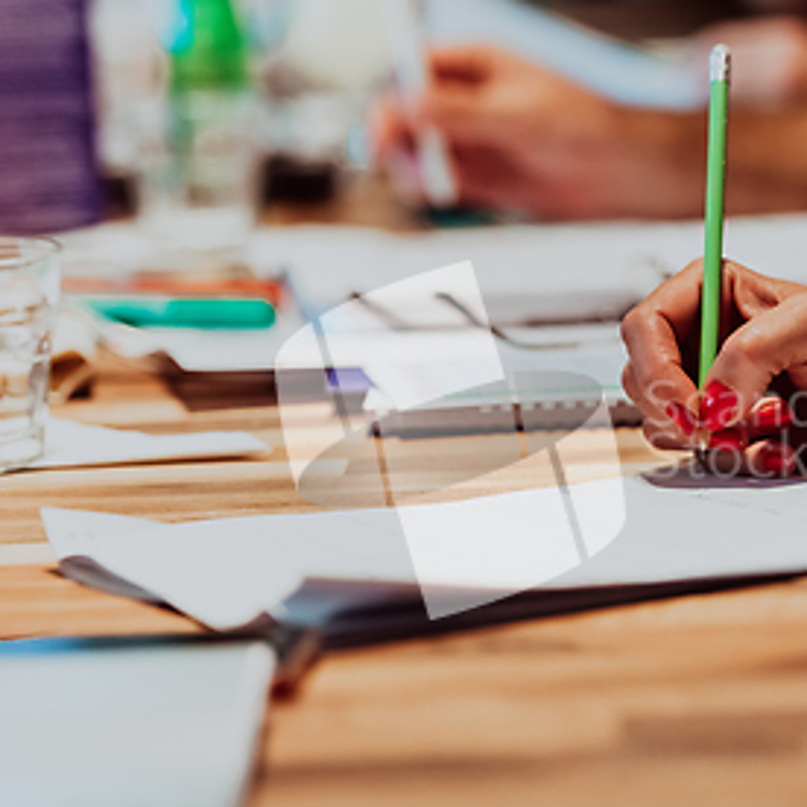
Straight-line distance, point (685,302) to the green pencil at (714,206): 39 millimetres.
In this image, the depth of the document on table at (633,562) is roughly 569 millimetres.
The Euclidean distance from point (513,404) to the document on table at (633,562) measures 176 millimetres.
The green pencil at (714,206) is at a depth of 635 millimetres.
The 3D distance between point (314,676) and point (264,595) comes to 41 millimetres.
From the camera's viewpoint, the farther of point (314,676) and point (685,302) is point (685,302).
From the lens, point (264,595) is about 551 millimetres away.
